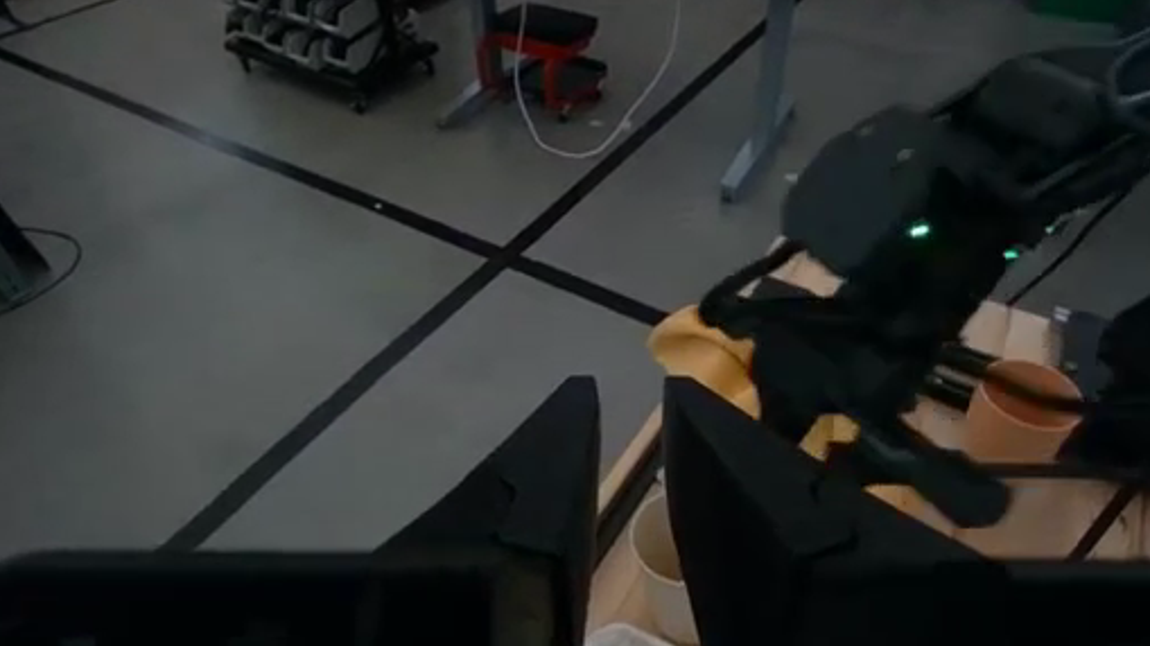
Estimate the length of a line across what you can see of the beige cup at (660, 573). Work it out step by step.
Actual size ≈ 11.6 cm
Edge pixels: (644, 501), (676, 642)
Size in the image = √((676 − 644)² + (642 − 501)²) = 145 px
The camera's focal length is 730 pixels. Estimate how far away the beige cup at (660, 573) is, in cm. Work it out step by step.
Distance from the camera = focal length × actual size ÷ size in the image = 730 × 11.6 ÷ 145 = 58.4 cm
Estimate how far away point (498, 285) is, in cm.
229.9
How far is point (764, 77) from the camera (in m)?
2.563
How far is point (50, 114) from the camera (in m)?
3.244
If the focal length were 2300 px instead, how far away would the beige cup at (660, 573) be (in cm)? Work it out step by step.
Distance from the camera = focal length × actual size ÷ size in the image = 2300 × 11.6 ÷ 145 = 184.0 cm
